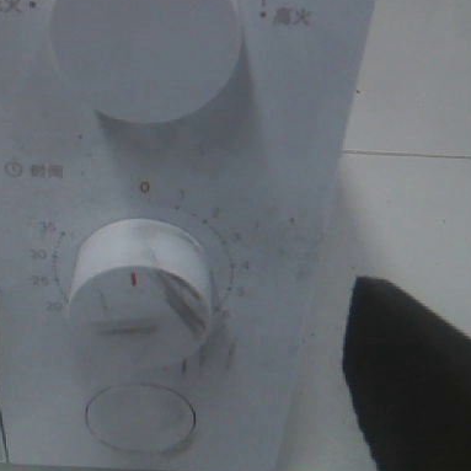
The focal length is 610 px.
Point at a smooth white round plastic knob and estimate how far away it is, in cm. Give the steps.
Location: (146, 33)
Edges: (52, 19), (239, 19)
Span in pixels = 239 − 52 = 187 px
Physical span ≈ 3.5 cm
Depth = focal length × physical span / span in pixels = 610 × 3.5 / 187 = 11.4 cm
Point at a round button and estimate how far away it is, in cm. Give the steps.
Location: (135, 418)
Edges: (86, 418), (194, 418)
Span in pixels = 194 − 86 = 108 px
Physical span ≈ 3.5 cm
Depth = focal length × physical span / span in pixels = 610 × 3.5 / 108 = 19.8 cm
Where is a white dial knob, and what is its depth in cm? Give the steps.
Location: (140, 295)
Edges: (140, 219), (140, 364)
Span in pixels = 364 − 219 = 145 px
Physical span ≈ 3.9 cm
Depth = focal length × physical span / span in pixels = 610 × 3.9 / 145 = 16.4 cm
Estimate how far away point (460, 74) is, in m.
0.576
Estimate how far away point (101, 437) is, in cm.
20.6
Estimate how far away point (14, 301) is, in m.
0.176
